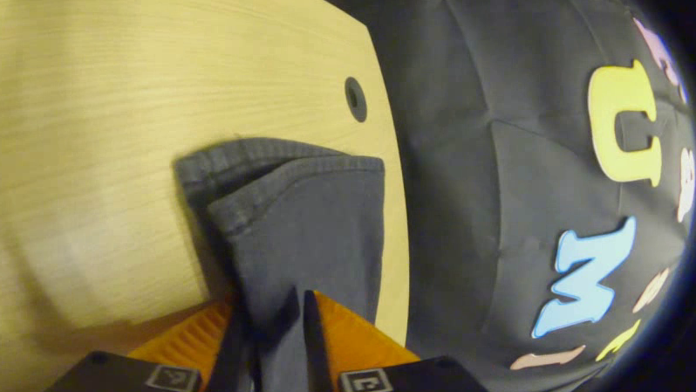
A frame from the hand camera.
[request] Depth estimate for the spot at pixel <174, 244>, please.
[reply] ~112 millimeters
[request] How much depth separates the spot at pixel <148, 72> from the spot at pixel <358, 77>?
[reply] ~273 millimeters
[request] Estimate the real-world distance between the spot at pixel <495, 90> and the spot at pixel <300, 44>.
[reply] ~541 millimeters
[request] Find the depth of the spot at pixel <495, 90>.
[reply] ~563 millimeters
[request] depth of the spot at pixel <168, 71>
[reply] ~109 millimeters
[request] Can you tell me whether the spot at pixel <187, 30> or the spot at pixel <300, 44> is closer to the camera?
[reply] The spot at pixel <187, 30>
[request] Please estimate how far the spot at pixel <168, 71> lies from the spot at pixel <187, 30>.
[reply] ~38 millimeters
